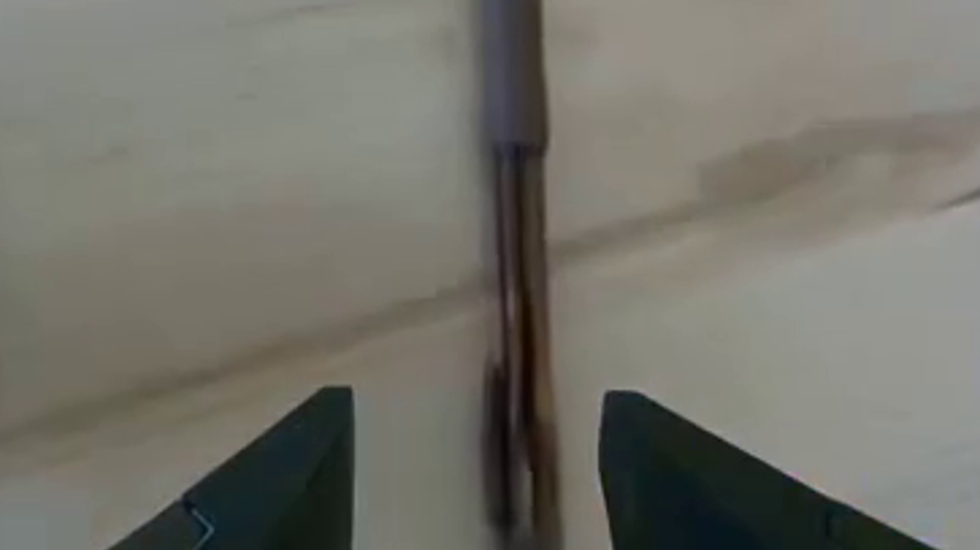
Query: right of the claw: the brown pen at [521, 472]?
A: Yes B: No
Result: A
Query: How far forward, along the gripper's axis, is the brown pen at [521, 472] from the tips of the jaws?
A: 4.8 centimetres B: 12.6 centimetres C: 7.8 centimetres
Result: A
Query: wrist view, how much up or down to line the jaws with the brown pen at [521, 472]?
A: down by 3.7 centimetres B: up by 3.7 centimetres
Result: A
